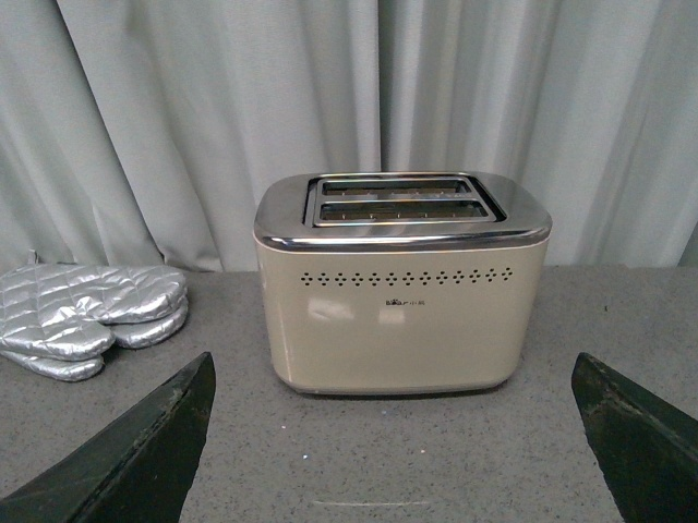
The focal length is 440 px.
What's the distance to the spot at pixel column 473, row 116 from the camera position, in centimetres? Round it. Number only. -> 56
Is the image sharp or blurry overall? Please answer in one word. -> Sharp.
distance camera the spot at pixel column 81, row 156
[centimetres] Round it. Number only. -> 53
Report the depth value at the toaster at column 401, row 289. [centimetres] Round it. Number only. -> 35
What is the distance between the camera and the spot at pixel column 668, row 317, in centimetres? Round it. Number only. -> 54
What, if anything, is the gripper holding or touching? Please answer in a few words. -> Nothing; the gripper is empty.
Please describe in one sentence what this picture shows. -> A cream-coloured toaster with a shiny metal top stands on a grey speckled surface in front of pale curtains, with a quilted silver mitt to its left and two dark gripper fingers in the foreground.
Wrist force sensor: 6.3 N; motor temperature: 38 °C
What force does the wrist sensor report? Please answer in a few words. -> 6.3 N.
